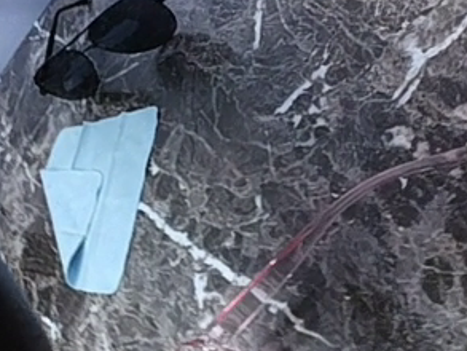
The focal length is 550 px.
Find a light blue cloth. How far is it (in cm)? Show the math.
Pixel: (94, 176)
Endpoints: (69, 285), (106, 119)
Apparent size = sqrt((106 - 69)^2 + (285 - 119)^2) = 170 px
Real size: about 13.0 cm
Depth = focal length * real size / apparent size = 550 * 13.0 / 170 = 42.1 cm
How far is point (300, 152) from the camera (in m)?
0.277
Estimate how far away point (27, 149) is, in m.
0.514
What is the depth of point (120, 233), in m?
0.358
